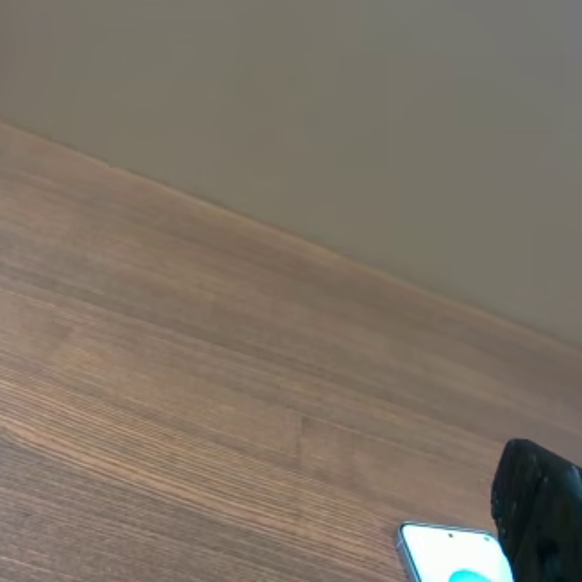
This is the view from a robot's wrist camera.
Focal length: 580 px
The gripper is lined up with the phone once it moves 5 in right and 9 in down.
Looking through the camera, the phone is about 13 in away.
